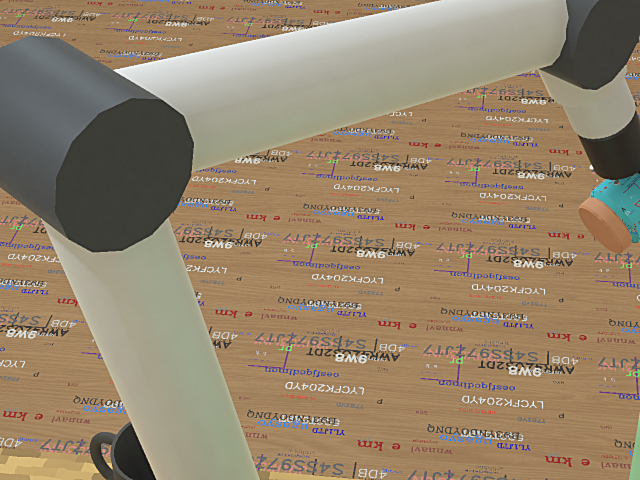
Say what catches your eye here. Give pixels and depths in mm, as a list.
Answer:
- jar (614, 213): 1192 mm

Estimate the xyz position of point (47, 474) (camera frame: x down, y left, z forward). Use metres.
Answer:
(0.214, 0.249, 1.190)

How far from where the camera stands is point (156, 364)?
2.660 ft

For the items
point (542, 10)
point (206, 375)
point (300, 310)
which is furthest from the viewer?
point (300, 310)

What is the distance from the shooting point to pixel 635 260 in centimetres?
280.7

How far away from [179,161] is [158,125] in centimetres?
3.0

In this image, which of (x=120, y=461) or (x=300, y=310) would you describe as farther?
(x=300, y=310)

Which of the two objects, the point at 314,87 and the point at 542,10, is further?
the point at 542,10

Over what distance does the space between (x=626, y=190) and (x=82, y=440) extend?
1490 millimetres

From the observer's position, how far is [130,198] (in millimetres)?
707

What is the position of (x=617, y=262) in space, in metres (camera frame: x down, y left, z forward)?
(0.048, -0.640, 2.803)

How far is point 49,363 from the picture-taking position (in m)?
2.602

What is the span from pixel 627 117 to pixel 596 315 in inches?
62.51

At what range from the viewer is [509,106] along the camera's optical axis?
3.333 metres

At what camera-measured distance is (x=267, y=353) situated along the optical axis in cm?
260.5

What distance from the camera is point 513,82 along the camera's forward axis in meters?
3.429

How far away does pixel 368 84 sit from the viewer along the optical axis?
33.67 inches

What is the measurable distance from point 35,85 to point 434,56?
313mm
